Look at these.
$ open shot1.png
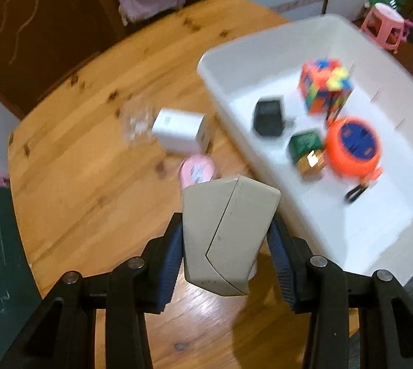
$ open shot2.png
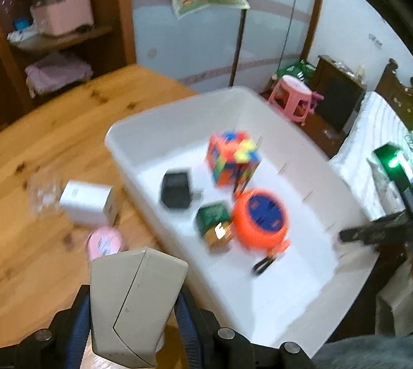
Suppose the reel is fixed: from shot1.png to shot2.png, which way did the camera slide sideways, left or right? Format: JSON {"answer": "right"}
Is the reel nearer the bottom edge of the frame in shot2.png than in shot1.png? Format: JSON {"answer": "yes"}
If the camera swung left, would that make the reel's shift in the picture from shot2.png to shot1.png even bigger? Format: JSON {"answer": "yes"}
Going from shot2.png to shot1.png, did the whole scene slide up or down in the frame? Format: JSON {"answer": "up"}
